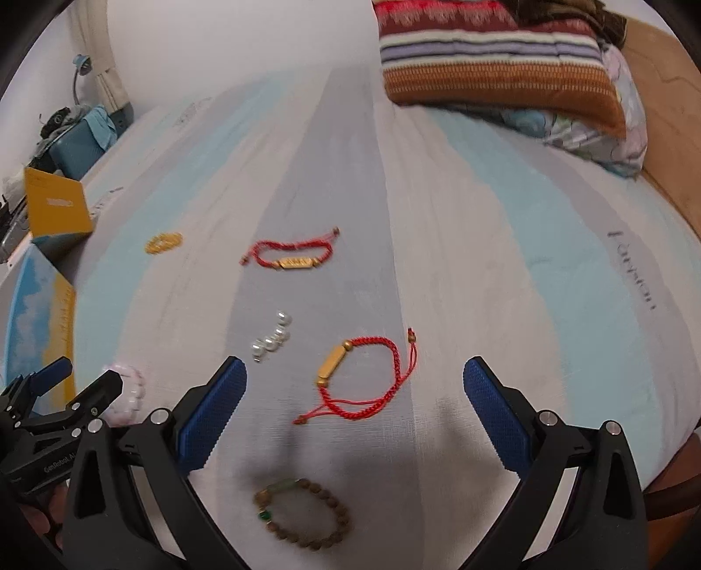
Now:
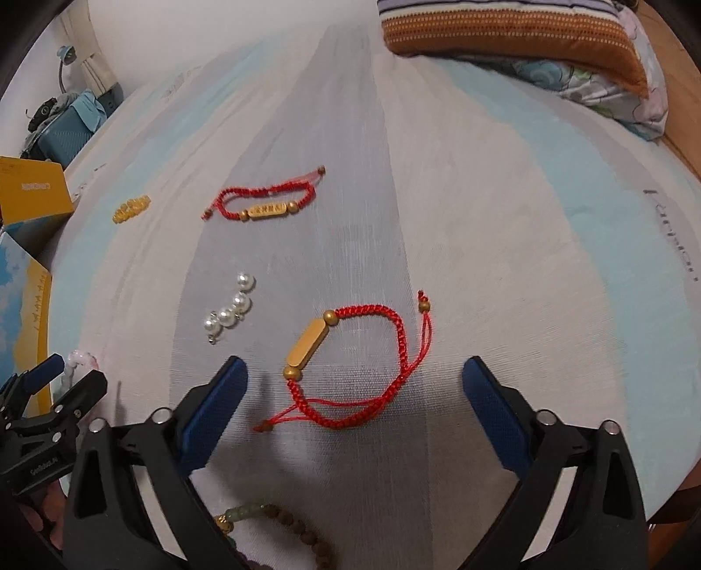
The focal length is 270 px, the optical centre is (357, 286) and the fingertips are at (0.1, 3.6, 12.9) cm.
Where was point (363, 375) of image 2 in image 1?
[371, 384]
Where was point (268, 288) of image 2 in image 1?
[301, 323]
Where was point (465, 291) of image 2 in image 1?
[441, 328]
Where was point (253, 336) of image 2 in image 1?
[291, 357]
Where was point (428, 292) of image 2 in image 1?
[415, 329]
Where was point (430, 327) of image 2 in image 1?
[415, 353]
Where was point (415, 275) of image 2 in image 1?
[406, 316]
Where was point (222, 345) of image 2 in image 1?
[265, 363]
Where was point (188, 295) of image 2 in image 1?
[234, 325]
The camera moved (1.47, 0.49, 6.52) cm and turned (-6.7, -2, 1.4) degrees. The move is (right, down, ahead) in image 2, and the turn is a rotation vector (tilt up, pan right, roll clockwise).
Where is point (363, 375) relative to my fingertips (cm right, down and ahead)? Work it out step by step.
In image 1: (371, 384)
Lens distortion: too large to triangulate
Depth ~ 12.6 cm
Right of the camera ~ 0.3 cm
Down from the camera ~ 4.4 cm
From the fingertips = (right, down, depth) - fingertips = (0.3, 4.4, 12.6) - (0.1, 3.6, 12.9) = (0.2, 0.8, -0.3) cm
Is that point where the fingertips would close? yes
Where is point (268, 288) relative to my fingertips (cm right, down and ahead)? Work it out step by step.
In image 1: (301, 323)
Lens distortion: small
Without the rotation = (301, 323) rotated by (6.7, 2, -1.4) degrees = (312, 292)
Parallax in x = 312 - 268 = 44 px
Pixels from centre = 312 - 357 = -45 px
Depth = (focal length * move right - pixels from centre * move ahead) / parallax = (270 * 1.47 - (-45) * 6.52) / 44 = (396.9 - (-293.4)) / 44 = 690.3 / 44 = 15.7 cm
Right of the camera ~ -5.4 cm
Down from the camera ~ 0.1 cm
From the fingertips = (right, down, depth) - fingertips = (-5.4, 0.1, 15.7) - (0.1, 3.6, 12.9) = (-5.5, -3.5, 2.8) cm
Is that point where the fingertips would close? no
